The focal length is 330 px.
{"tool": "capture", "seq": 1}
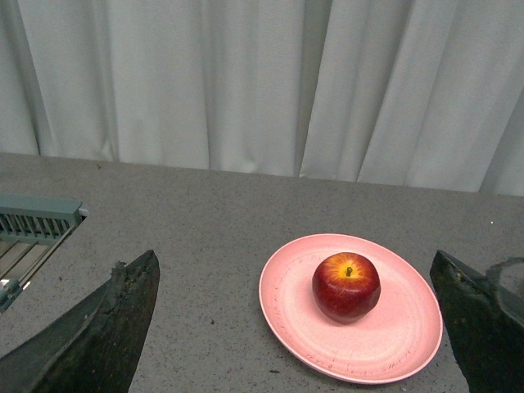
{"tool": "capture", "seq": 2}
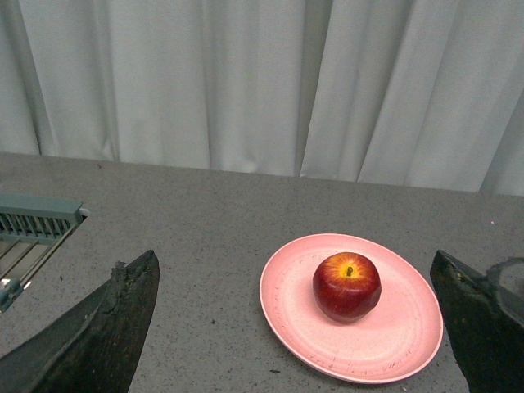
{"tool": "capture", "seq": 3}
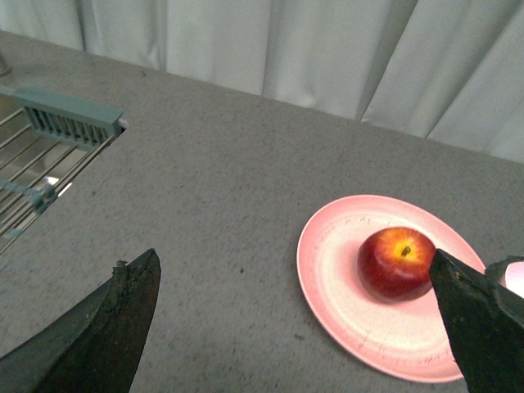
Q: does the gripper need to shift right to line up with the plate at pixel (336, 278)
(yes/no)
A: yes
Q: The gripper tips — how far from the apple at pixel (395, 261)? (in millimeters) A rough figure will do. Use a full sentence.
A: From the fingertips, the distance to the apple at pixel (395, 261) comes to 255 millimetres.
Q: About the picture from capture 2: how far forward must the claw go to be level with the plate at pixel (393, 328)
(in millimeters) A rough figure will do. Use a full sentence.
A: Only counting the approach direction, the plate at pixel (393, 328) is forward of the fingertip plane by 189 millimetres.
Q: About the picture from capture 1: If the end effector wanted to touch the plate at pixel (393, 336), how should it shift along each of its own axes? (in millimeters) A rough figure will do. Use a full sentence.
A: I can touch the plate at pixel (393, 336) with my fingertips by moving 150 millimetres right, 271 millimetres down and 179 millimetres forward.
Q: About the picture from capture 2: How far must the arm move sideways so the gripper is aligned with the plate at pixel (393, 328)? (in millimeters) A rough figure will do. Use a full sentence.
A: The off-center distance of the plate at pixel (393, 328) from the gripper centerline is 153 millimetres right.
